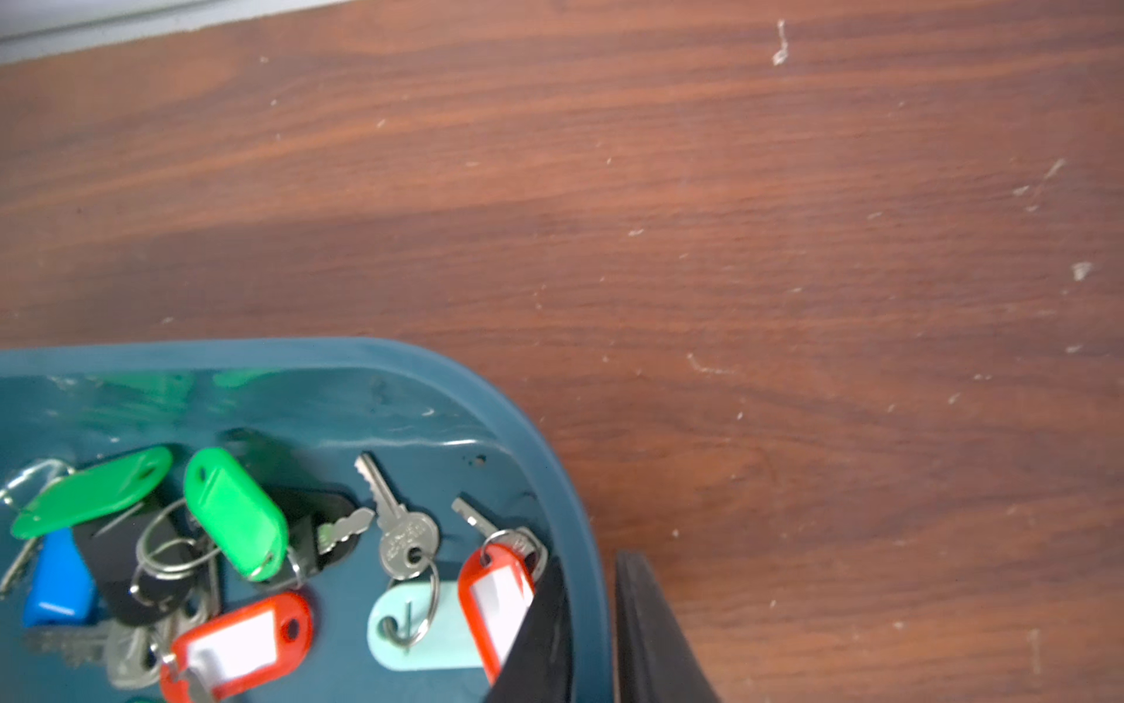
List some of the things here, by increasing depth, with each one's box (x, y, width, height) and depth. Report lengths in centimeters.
1. red key tag: [458, 544, 76, 140], 10.9 cm
2. light teal key tag: [367, 581, 115, 90], 11.4 cm
3. red key tag: [160, 592, 153, 111], 11.4 cm
4. silver key: [452, 497, 97, 85], 11.5 cm
5. green key tag: [184, 448, 105, 134], 11.5 cm
6. metal key ring: [135, 498, 86, 82], 11.9 cm
7. silver key: [104, 596, 108, 94], 11.9 cm
8. black car key: [72, 497, 125, 130], 11.9 cm
9. silver key: [355, 452, 85, 128], 12.1 cm
10. silver key: [316, 507, 60, 48], 12.3 cm

